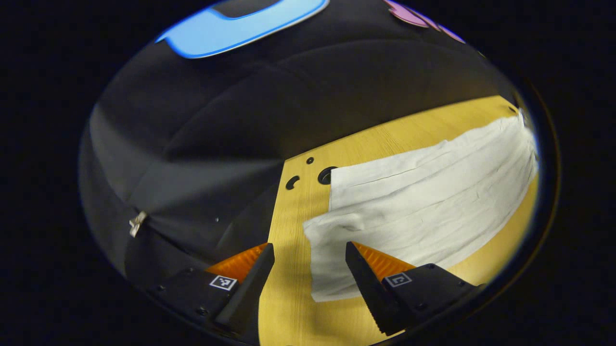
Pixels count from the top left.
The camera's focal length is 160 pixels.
<question>how far away is the white trousers at (423, 202) from the camera in this shot
No need to be exact.</question>
<answer>17 cm.</answer>
<question>What is the depth value of the wooden table at (289, 289)? No need to be exact.</question>
<answer>18 cm.</answer>
<question>depth check: the spot at pixel (248, 177) beyond the spot at pixel (403, 121)? Reply YES or NO.</question>
<answer>YES.</answer>
<question>In this photo, does the spot at pixel (394, 240) lie less than 9.9 cm from the point the shot was taken from? Reply YES or NO.</question>
<answer>NO.</answer>
<question>Estimate depth: the spot at pixel (224, 104). No need to be exact.</question>
<answer>24 cm.</answer>
<question>From this vantage point, how far off is the spot at pixel (307, 274)? No need to be exact.</question>
<answer>19 cm.</answer>
<question>What's farther from the viewpoint: the spot at pixel (365, 267) or the spot at pixel (312, 249)?</question>
<answer>The spot at pixel (312, 249).</answer>
